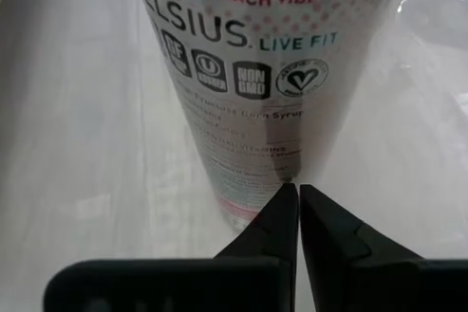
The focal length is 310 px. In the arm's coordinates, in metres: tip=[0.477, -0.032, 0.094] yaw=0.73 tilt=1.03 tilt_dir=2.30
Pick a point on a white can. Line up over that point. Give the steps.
White can: pixel (264, 31)
Spot straight below the gripper: (297, 197)
Gap right in the image ≈ -0.010 m
Gap up in the image ≈ -0.001 m
Image right, in the arm's axes = (cos(yaw), sin(yaw)) = (cos(0.73), sin(0.73)) = (0.745, 0.667)
Image up, in the arm's axes = (-sin(yaw), cos(yaw)) = (-0.667, 0.745)
Move = gap right * image right + gap up * image up = -0.010 * (0.745, 0.667) + (-0.001) * (-0.667, 0.745) = (-0.007, -0.007) m
Goal = tip + move = (0.477, -0.032) + (-0.007, -0.007) = (0.470, -0.039) m
Distance to move = sqrt((-0.007)^2 + (-0.007)^2) = 0.010 m
Lined up to begin with (within 0.02 m)? 0.010 < 0.02, so yes
